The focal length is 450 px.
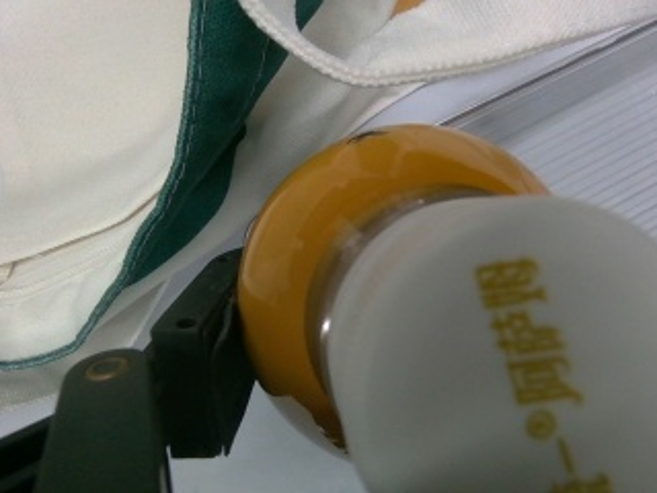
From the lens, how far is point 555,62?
0.201 m

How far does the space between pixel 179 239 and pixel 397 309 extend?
11.9 centimetres

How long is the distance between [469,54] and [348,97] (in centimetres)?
7.8

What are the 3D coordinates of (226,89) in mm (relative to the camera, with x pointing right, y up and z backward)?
(-23, 36, -102)

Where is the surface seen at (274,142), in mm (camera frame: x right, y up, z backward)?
(-18, 35, -154)

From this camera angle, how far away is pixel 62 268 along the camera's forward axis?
0.150m

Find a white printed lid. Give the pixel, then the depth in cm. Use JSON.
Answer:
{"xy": [456, 309], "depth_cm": 5.2}

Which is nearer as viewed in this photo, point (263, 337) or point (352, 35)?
point (263, 337)

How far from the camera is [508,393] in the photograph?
5.2cm

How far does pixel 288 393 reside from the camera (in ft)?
0.303

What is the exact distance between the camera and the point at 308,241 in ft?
0.290

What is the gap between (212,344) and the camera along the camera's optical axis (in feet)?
0.285

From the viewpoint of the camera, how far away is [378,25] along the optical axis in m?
0.147

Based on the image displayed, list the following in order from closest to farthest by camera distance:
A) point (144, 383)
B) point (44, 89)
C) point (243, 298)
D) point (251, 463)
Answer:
point (144, 383) < point (243, 298) < point (44, 89) < point (251, 463)

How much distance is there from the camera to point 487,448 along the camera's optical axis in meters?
0.052

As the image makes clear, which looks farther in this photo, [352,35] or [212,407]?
[352,35]

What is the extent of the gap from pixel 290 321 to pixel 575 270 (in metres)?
0.054

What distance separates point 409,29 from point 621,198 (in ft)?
0.597
